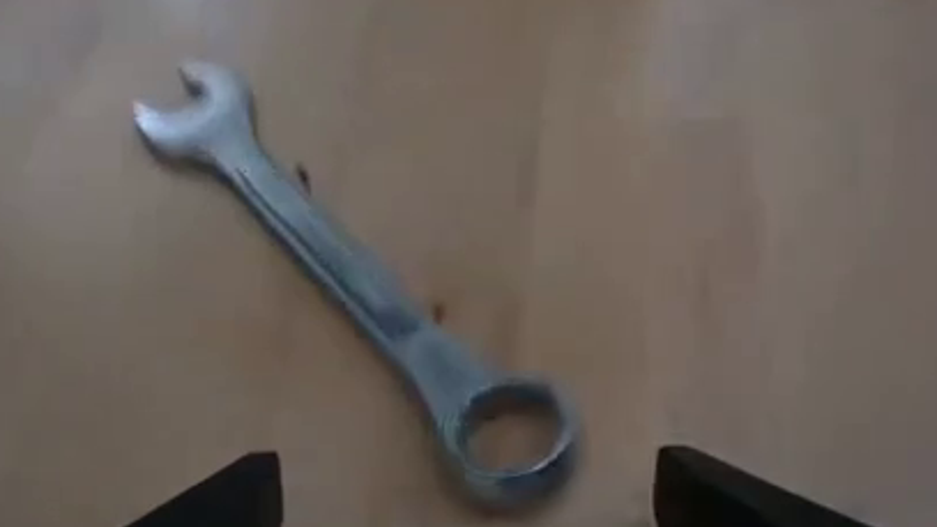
1. how far forward must the claw go to be level with the wrench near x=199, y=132
(Unit: millimeters) Return JSON.
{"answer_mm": 91}
2. Aligning with the wrench. Lateral correction? Vertical correction (millimeters)? Return JSON. Positive means right and down.
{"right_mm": -58, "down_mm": -44}
